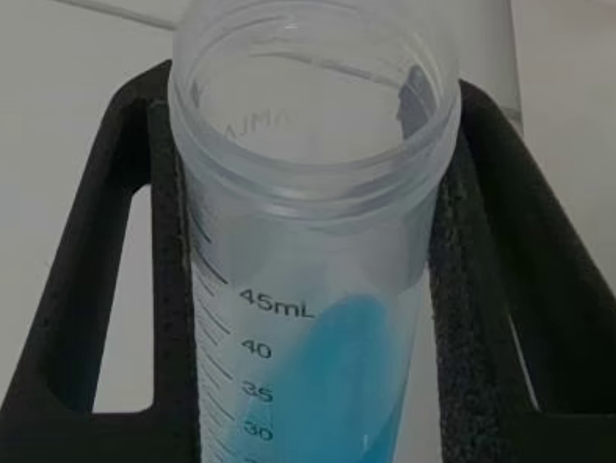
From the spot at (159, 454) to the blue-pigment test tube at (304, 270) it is 0.04 m.
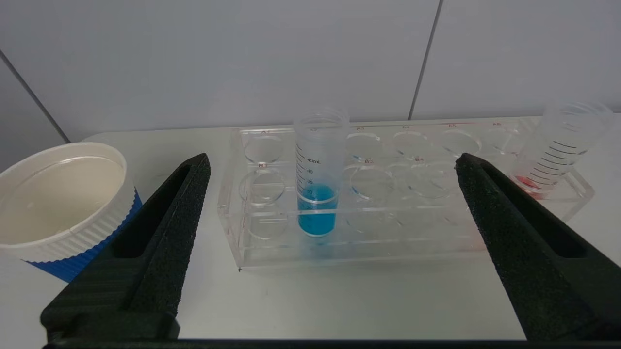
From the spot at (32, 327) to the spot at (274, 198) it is 0.20 m.
